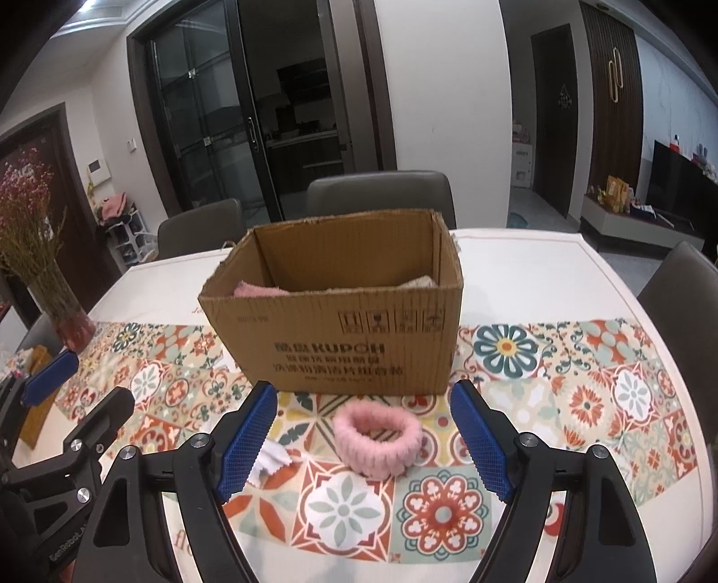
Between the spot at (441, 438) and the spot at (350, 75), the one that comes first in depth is the spot at (441, 438).
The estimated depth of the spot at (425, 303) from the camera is 19.6 cm.
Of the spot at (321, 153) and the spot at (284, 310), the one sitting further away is the spot at (321, 153).
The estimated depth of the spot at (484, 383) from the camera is 28.8 cm.
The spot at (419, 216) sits 29.8 cm from the camera.
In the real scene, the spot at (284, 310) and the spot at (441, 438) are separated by 19.4 cm, point to point.
